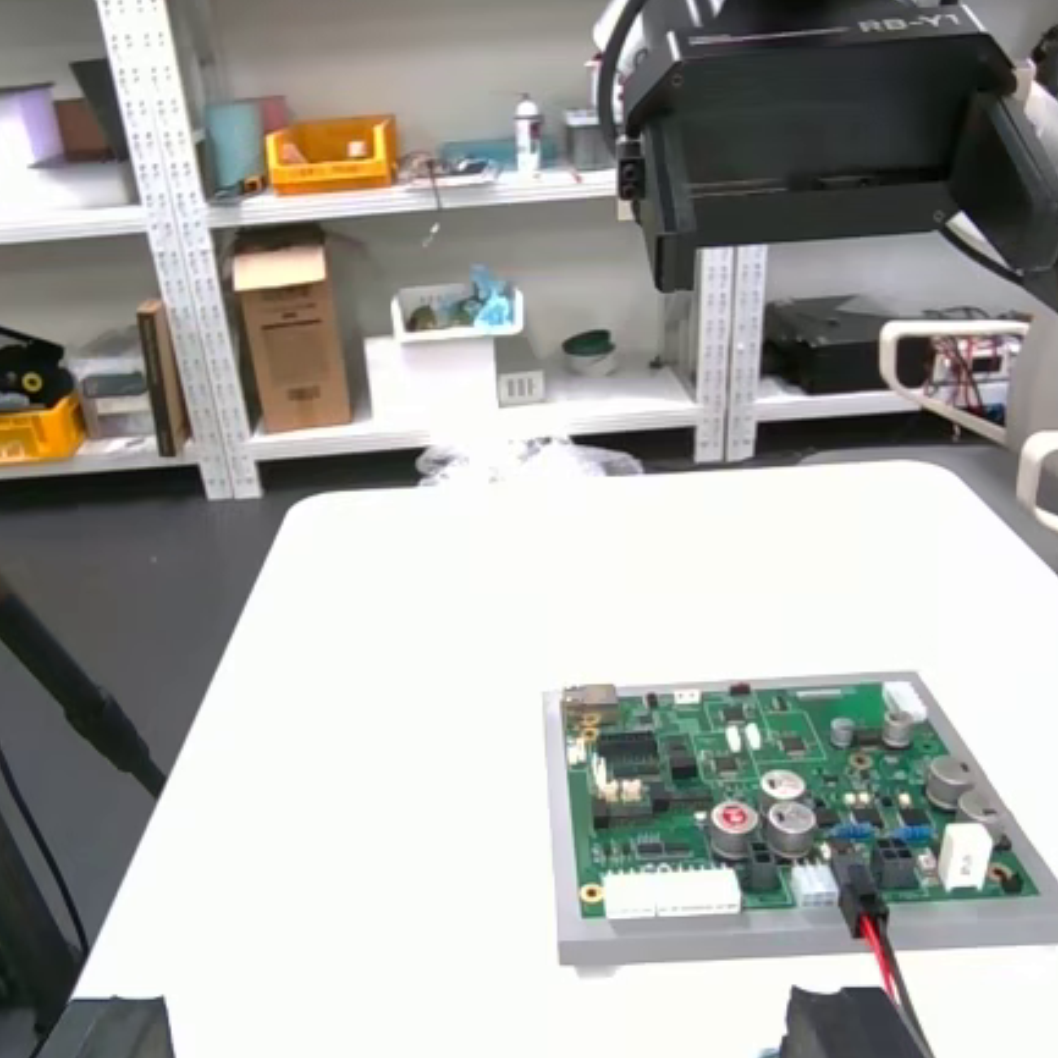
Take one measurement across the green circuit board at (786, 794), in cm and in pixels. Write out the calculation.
True size ≈ 17.8 cm
Edge pixels: (571, 803), (986, 786)
Size in pixels = √((986 − 571)² + (803 − 786)²) = 415 px
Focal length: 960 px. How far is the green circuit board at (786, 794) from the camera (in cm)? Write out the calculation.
Depth = focal length × true size ÷ size in pixels = 960 × 17.8 ÷ 415 = 41.2 cm
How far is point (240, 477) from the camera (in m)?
2.629
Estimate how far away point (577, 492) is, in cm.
108.2
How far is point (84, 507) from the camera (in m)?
2.651
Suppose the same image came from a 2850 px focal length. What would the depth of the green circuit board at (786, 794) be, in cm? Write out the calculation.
Depth = focal length × true size ÷ size in pixels = 2850 × 17.8 ÷ 415 = 122.2 cm
